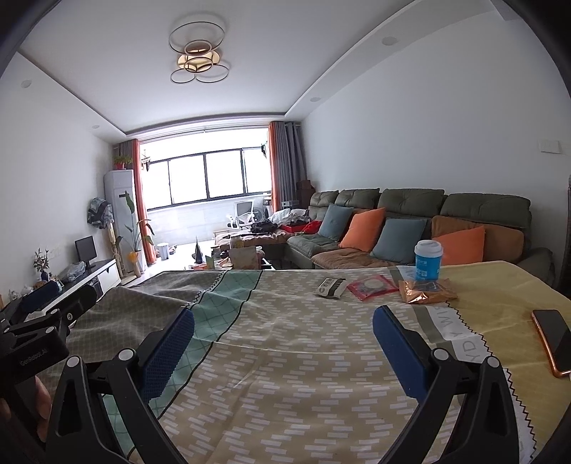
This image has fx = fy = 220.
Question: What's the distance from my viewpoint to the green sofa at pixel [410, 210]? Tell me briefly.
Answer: About 147.9 cm from the camera.

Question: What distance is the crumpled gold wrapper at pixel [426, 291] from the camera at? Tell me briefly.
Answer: Close to 30.2 cm.

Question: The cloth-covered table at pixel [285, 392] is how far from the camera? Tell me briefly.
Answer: Somewhere near 17.3 cm.

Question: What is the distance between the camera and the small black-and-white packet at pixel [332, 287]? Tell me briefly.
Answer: Somewhere near 37.2 cm.

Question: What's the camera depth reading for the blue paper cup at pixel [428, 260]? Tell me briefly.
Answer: 33.7 cm from the camera.

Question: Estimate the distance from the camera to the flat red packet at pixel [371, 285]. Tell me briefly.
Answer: Estimated at 37.0 cm.

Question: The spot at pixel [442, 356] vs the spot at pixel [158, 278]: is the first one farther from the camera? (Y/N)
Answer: N.

